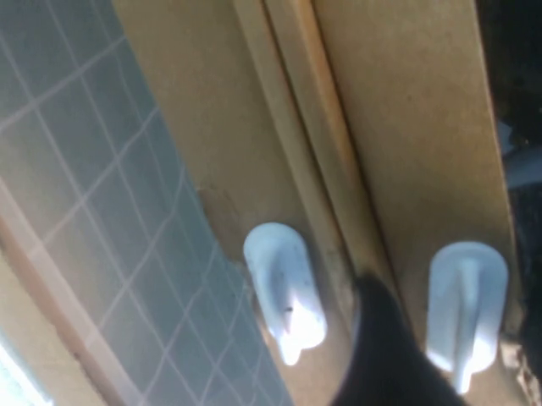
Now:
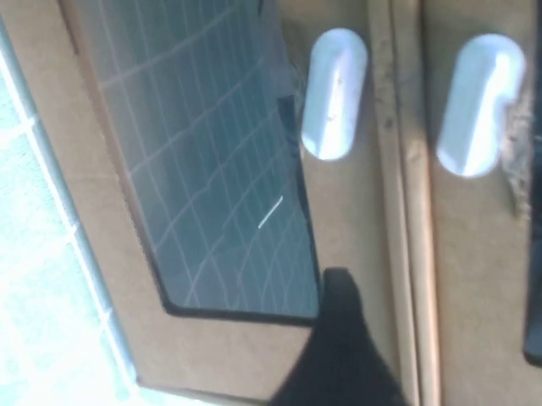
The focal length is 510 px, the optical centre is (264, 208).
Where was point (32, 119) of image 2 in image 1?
out of view
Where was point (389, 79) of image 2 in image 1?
[340, 265]
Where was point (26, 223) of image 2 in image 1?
out of view
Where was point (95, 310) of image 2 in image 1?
out of view
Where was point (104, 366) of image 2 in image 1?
out of view
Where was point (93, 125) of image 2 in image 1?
[41, 317]
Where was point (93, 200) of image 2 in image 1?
[61, 385]
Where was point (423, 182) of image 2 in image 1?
hidden
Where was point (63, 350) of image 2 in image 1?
out of view
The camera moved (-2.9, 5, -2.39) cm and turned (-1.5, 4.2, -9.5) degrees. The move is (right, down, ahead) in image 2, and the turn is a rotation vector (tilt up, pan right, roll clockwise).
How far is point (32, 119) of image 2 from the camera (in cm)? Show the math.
Match in image 1: out of view, so can't triangulate
Depth ≈ 20.1 cm
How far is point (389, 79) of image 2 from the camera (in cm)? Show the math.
Match in image 1: (340, 265)
Lens distortion: small
With the camera's turn undone = (340, 265) rotated by (1.5, -4.2, 9.5) degrees = (293, 260)
Parallax in y = 260 − 79 = 181 px
Pixels from centre = 260 − 208 = 52 px
Depth = (focal length × move down − pixels from centre × move ahead) / parallax = (510 × 5 − 52 × (-2.39)) / 181 = (2550 − (-124.28)) / 181 = 2674.28 / 181 = 14.8 cm
